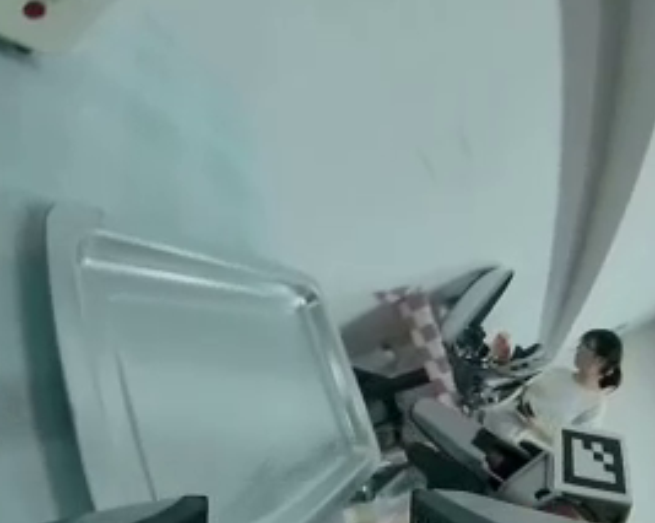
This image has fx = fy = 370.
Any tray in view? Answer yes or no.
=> yes
